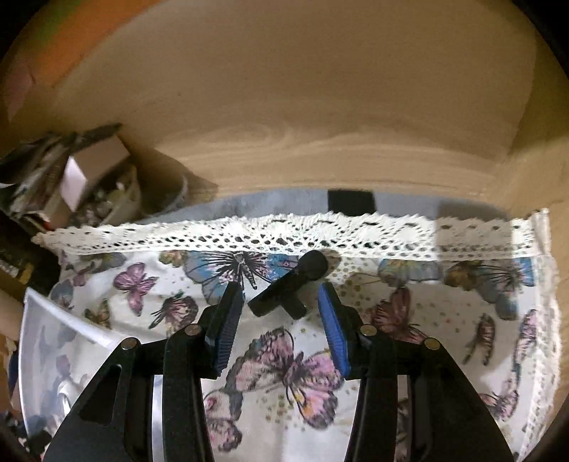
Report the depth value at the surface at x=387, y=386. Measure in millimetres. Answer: Its depth is about 47 mm.
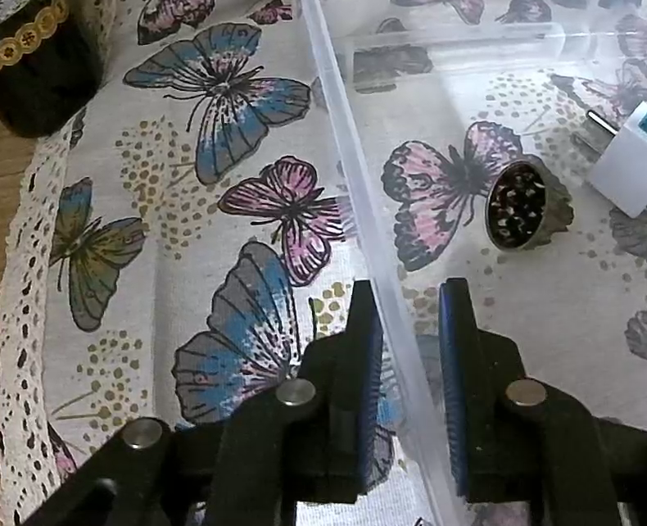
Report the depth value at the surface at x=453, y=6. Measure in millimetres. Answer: Its depth is about 203 mm.
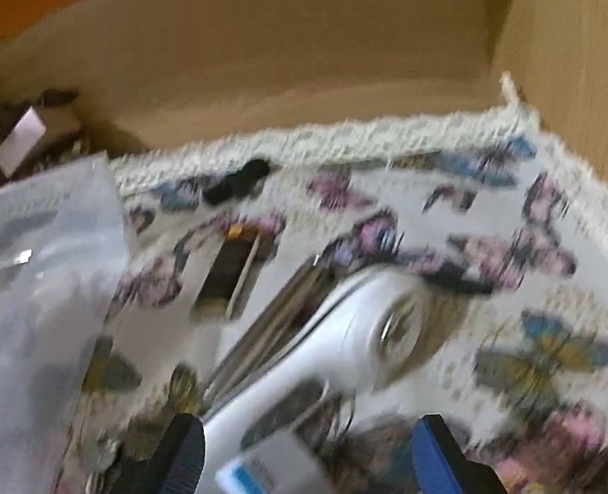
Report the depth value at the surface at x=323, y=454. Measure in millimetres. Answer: Its depth is about 158 mm.
